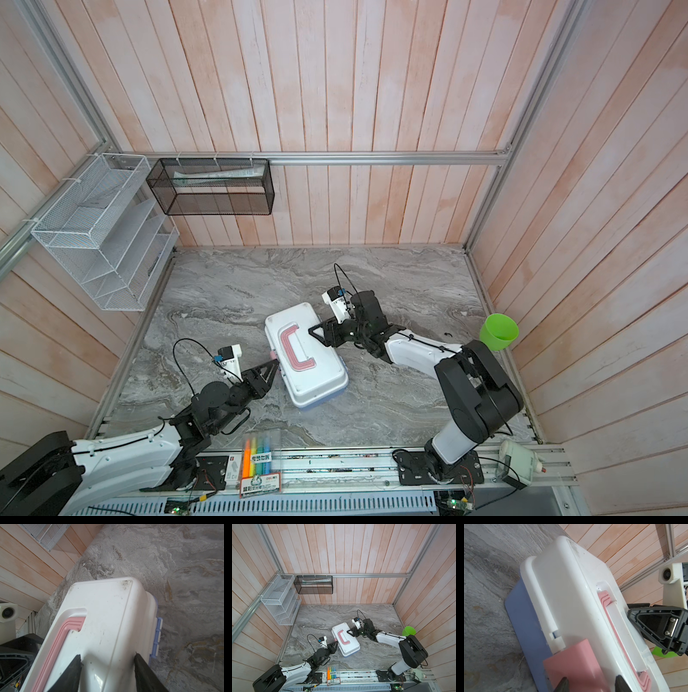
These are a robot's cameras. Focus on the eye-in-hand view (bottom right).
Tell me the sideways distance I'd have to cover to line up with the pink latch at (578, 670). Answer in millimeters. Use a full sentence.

The left/right displacement of the pink latch at (578, 670) relative to the tool tip is 10 millimeters left.

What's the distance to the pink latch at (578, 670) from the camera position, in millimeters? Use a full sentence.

The camera sees the pink latch at (578, 670) at a depth of 95 millimeters.

